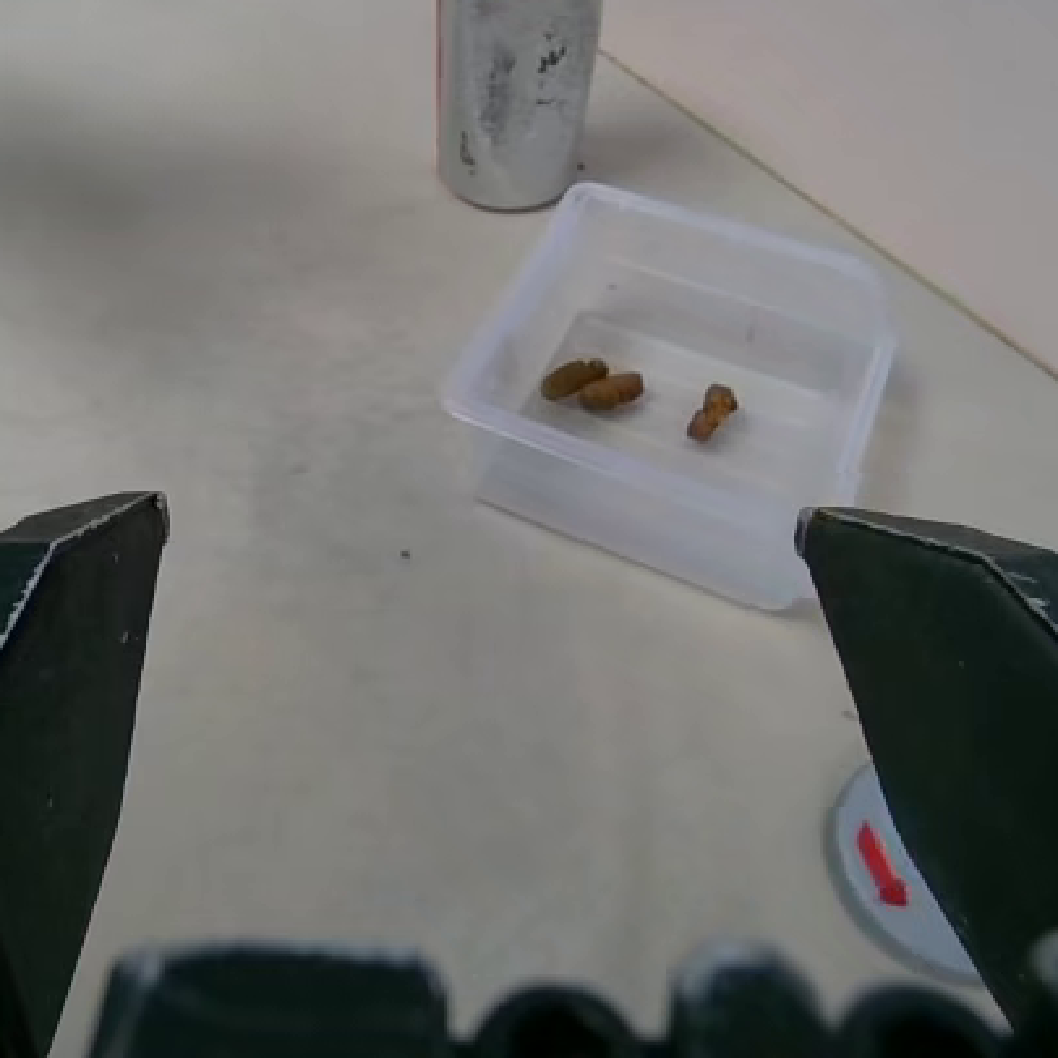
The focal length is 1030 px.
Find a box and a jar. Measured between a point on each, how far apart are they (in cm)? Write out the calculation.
Box: pixel (683, 382), depth ≈ 32.0 cm
Jar: pixel (515, 30), depth ≈ 32.7 cm
Offset across the image ≈ 12.4 cm
Depth offset = 32.7 − 32.0 = 0.7 cm
Straight-line distance = √(offset across the image² + depth offset²) = √(12.4² + 0.7²) = 12.4 cm
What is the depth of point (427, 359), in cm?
33.3
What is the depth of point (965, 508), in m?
0.290
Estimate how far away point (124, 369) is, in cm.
32.9
